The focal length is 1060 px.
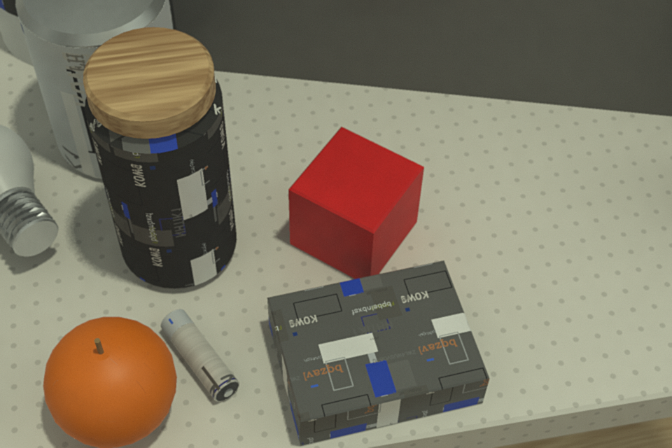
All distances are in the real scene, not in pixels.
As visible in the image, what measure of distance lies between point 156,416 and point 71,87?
17.1 cm

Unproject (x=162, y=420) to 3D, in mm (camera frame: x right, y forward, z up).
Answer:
(-79, 484, -90)

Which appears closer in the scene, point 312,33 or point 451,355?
point 451,355

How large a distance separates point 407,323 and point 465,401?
46 millimetres

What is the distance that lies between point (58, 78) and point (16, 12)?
0.342 feet

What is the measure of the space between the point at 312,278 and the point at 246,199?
63mm

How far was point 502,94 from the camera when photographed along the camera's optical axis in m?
0.626

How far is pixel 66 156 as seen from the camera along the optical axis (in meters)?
0.584

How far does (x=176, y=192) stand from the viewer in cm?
47.8

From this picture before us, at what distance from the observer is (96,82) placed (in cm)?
45.0

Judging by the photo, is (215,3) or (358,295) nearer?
(358,295)

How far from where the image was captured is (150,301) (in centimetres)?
54.2

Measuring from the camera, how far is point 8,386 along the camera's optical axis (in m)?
0.513

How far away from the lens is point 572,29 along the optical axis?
0.578 metres

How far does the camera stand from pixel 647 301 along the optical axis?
0.547 m

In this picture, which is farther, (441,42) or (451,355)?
(441,42)

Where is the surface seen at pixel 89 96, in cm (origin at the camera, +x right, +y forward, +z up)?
(-10.5, 44.7, 5.4)
